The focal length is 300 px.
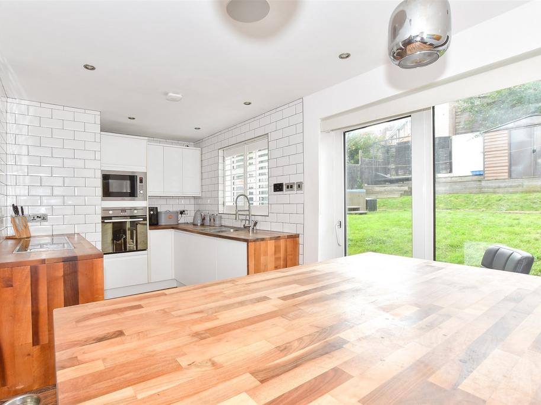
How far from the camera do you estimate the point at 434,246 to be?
7.53 ft

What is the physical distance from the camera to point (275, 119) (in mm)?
3494

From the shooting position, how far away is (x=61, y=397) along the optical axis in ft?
1.53

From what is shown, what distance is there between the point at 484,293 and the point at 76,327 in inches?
51.3

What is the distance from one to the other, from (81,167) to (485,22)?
12.7ft

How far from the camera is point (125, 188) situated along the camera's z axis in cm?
388

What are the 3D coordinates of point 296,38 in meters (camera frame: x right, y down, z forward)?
(0.17, -1.11, 2.00)

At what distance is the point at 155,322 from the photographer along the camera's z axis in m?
0.77

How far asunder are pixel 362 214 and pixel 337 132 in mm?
879

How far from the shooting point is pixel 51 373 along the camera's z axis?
159cm

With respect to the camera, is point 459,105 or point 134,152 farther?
point 134,152

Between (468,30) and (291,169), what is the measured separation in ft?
6.07

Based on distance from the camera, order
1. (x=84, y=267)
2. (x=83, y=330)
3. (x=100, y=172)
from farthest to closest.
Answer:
(x=100, y=172) > (x=84, y=267) > (x=83, y=330)

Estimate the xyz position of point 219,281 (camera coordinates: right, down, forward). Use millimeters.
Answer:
(-201, 312, 1155)

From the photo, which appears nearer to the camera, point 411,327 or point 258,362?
point 258,362

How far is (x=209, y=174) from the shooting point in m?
4.74

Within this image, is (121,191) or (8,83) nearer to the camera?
(8,83)

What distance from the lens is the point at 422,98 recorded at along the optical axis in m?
2.17

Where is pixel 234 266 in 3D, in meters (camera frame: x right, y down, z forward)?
(-0.37, 0.65, 3.00)

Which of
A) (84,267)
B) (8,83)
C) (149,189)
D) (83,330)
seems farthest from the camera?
(149,189)

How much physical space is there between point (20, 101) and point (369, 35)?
3.40 metres

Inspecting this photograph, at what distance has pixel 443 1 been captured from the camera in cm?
93

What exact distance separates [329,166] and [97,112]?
9.15ft
